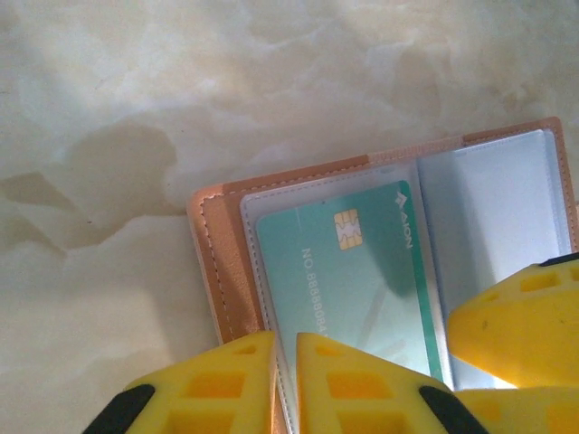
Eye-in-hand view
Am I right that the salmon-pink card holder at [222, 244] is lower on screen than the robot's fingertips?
No.

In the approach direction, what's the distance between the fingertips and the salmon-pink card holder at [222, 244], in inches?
The salmon-pink card holder at [222, 244] is 0.6 inches ahead.

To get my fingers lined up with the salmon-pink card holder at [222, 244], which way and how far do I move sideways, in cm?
1.8 centimeters to the left, approximately.

